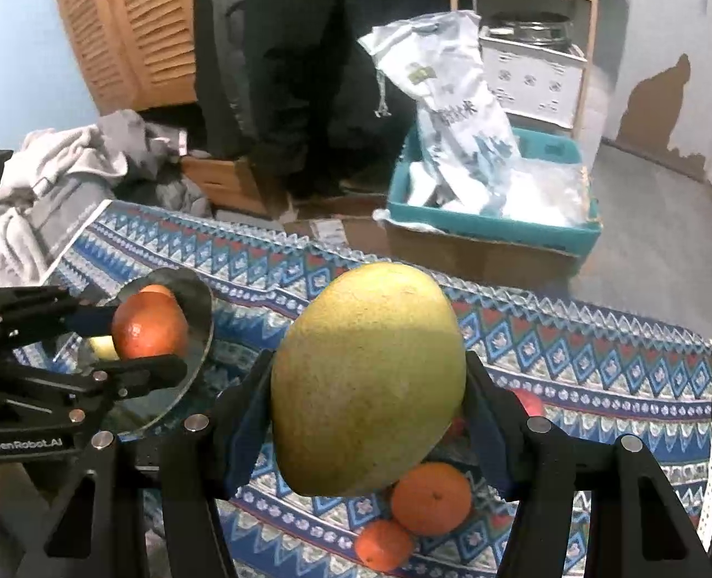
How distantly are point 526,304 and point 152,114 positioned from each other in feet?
3.904

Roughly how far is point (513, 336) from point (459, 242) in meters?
0.228

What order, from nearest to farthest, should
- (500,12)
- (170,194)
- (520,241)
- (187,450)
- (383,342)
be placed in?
(187,450)
(383,342)
(520,241)
(500,12)
(170,194)

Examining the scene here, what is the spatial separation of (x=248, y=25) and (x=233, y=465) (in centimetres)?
62.4

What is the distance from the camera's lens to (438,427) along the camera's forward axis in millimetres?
91

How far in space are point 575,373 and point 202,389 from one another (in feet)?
1.317

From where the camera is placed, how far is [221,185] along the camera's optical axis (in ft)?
3.183

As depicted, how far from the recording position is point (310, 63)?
0.484m

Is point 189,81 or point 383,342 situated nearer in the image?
point 383,342

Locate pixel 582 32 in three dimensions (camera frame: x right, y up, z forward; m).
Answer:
(0.549, 0.620, 0.507)

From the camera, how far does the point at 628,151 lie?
1.110m

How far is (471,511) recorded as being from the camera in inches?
10.01

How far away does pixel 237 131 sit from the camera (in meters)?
0.659

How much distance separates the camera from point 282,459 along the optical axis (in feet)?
0.300

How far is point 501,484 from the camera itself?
6.5 centimetres

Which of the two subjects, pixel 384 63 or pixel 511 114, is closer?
pixel 384 63

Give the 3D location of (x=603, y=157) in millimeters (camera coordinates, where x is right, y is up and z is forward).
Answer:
(1064, 555, 1097)

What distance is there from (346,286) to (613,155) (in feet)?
5.349

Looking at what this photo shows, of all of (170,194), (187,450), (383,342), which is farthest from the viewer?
(170,194)

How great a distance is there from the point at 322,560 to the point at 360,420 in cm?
26.2

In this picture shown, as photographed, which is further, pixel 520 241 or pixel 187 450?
pixel 520 241

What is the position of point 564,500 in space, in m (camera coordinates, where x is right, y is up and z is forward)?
(0.040, -0.042, 0.048)

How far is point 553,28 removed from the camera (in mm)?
482
